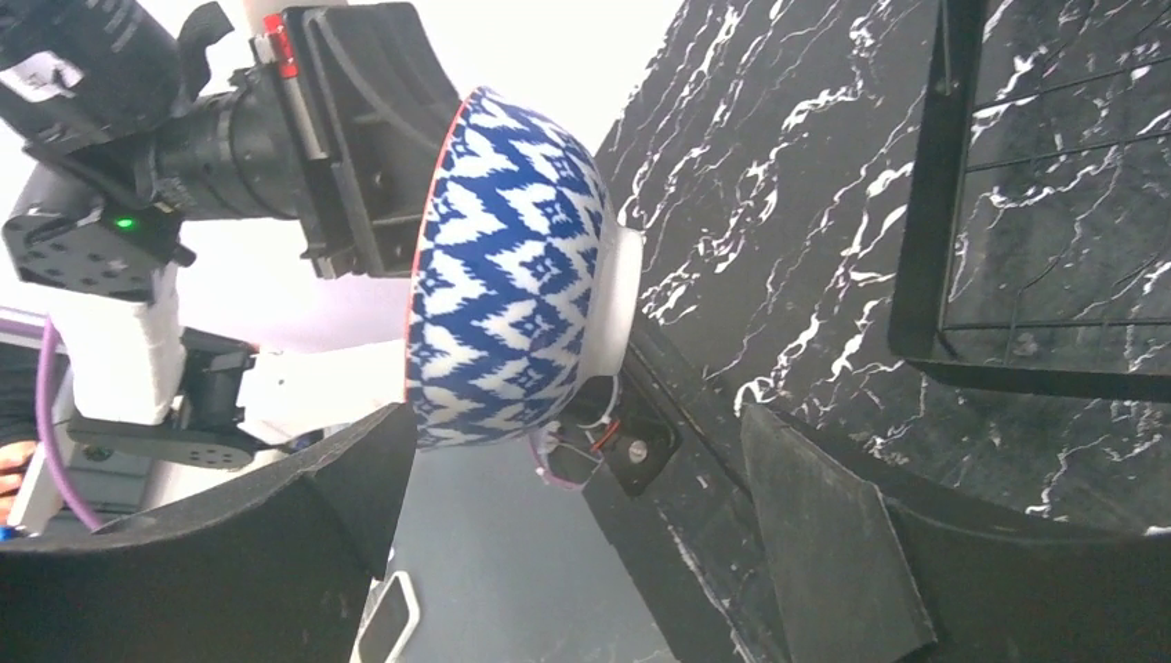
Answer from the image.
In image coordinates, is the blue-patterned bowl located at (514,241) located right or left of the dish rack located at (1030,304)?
Left.
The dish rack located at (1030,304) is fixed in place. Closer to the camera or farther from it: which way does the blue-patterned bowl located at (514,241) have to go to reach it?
Farther.
